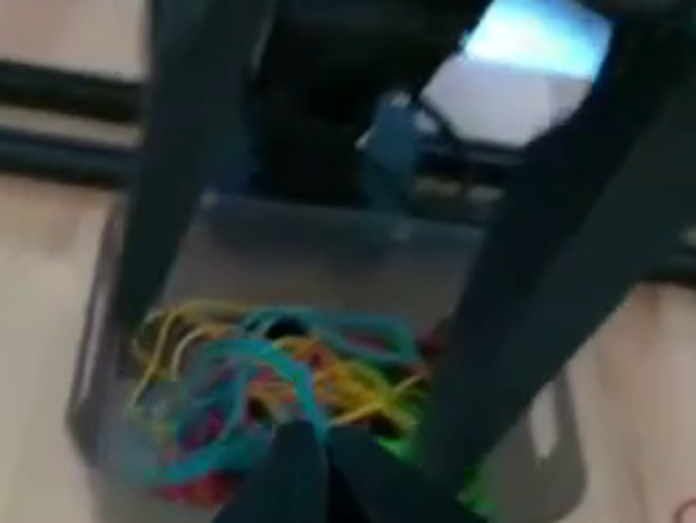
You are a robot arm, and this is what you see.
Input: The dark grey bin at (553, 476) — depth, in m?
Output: 0.35 m
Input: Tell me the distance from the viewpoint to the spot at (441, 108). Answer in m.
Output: 0.57 m
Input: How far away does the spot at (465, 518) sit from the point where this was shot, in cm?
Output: 8 cm
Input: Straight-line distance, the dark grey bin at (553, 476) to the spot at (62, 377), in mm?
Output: 221 mm
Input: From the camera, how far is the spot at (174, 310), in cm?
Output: 42 cm
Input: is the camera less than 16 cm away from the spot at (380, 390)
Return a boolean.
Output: False
